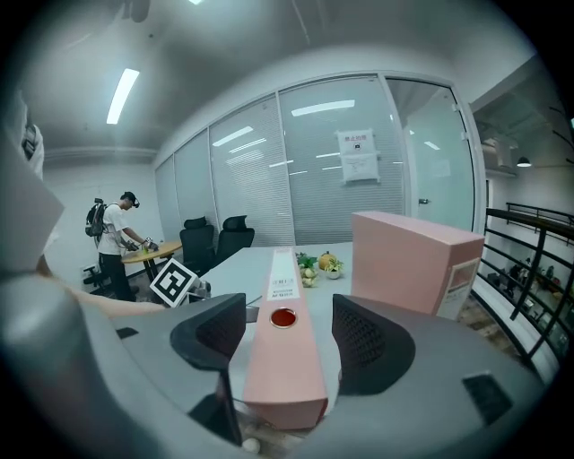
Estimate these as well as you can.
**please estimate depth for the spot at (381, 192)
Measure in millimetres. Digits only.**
1052

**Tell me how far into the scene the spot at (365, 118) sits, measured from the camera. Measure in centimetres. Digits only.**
93.2

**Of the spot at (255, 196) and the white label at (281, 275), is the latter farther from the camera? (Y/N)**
N.

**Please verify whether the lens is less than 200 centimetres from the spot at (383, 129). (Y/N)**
Y.

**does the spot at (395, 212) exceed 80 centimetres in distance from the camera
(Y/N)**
Y.

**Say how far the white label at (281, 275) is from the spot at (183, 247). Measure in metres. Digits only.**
2.012

